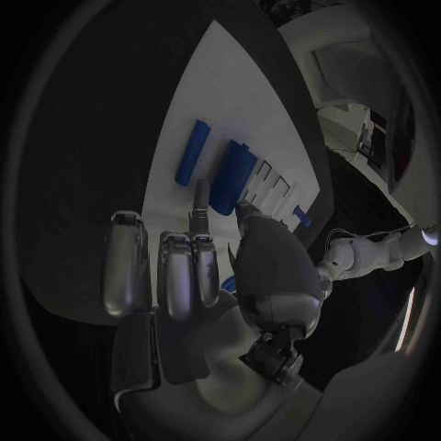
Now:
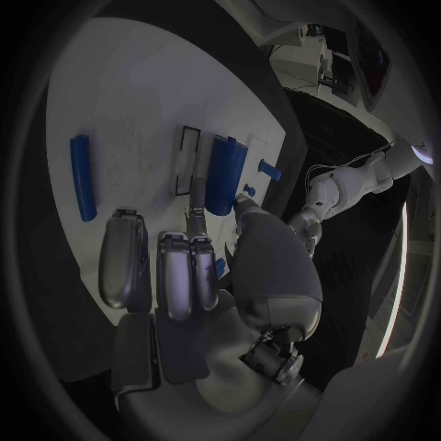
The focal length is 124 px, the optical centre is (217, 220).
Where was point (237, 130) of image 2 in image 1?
[289, 176]
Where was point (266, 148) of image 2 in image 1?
[303, 197]
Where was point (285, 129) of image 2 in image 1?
[319, 185]
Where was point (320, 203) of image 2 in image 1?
[335, 263]
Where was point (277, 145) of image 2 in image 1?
[311, 198]
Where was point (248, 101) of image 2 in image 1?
[301, 157]
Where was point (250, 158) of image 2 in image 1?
[290, 201]
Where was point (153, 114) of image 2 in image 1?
[247, 140]
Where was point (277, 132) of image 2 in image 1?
[313, 186]
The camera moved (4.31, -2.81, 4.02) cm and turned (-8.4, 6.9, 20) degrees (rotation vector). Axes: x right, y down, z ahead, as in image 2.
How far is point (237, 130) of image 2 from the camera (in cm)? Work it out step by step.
Same point in image 1: (289, 176)
Lens distortion: too large to triangulate
Depth by eye ≈ 15.4 cm
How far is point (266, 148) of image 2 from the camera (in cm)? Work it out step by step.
Same point in image 1: (303, 197)
Lens distortion: too large to triangulate
Depth by eye ≈ 21.7 cm
